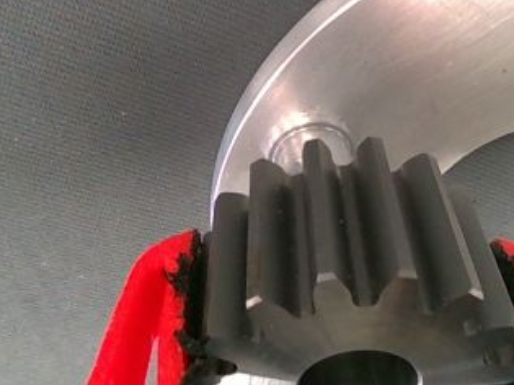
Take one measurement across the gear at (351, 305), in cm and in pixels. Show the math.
Real size ≈ 3.7 cm
Endpoints: (206, 305), (511, 305)
Apparent size = 511 - 206 = 305 px
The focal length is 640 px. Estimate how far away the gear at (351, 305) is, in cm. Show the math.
Distance = focal length × real size / apparent size = 640 × 3.7 / 305 = 7.8 cm
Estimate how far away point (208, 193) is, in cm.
13.0
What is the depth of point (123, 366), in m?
0.068
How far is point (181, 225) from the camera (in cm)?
13.4
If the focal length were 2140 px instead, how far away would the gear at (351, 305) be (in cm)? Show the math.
Distance = focal length × real size / apparent size = 2140 × 3.7 / 305 = 26.0 cm
